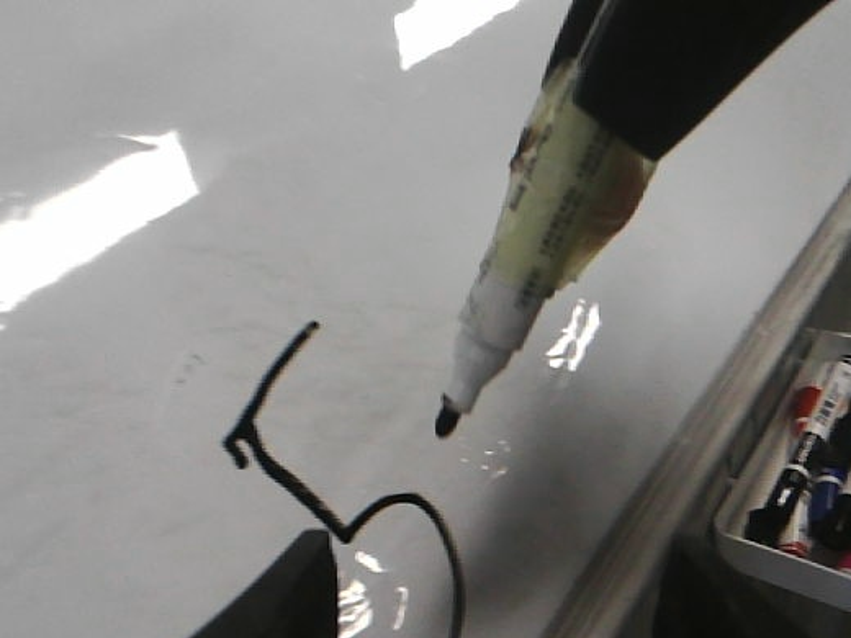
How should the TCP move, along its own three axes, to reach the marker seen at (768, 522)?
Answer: Right by 15.2 centimeters, then down by 16.7 centimeters, then forward by 28.5 centimeters.
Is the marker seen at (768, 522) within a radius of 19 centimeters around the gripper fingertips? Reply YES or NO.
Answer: NO.
